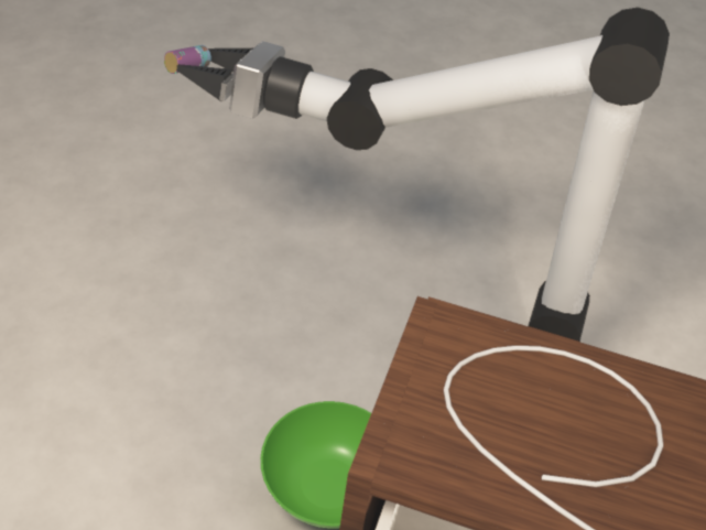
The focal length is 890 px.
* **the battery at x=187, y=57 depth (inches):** 41
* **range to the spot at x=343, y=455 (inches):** 44
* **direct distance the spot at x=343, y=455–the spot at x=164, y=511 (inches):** 9
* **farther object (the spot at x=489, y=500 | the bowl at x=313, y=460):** bowl at x=313, y=460
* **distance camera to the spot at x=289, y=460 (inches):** 43
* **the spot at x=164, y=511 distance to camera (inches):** 42
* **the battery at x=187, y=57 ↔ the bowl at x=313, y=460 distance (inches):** 20
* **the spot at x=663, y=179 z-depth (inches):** 62
